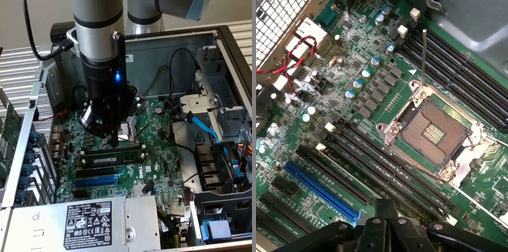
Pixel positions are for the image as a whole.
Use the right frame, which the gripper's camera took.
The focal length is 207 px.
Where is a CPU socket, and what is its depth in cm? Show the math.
Location: (432, 134)
Opposite edges: (411, 163), (457, 105)
Size in the image = sqrt((457 - 411)^2 + (163 - 105)^2) = 74 px
Physical size ≈ 7.7 cm
Depth = focal length * physical size / size in the image = 207 * 7.7 / 74 = 21.5 cm
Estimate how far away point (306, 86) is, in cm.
21.4
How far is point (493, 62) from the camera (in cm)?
20.5
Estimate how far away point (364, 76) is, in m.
0.206
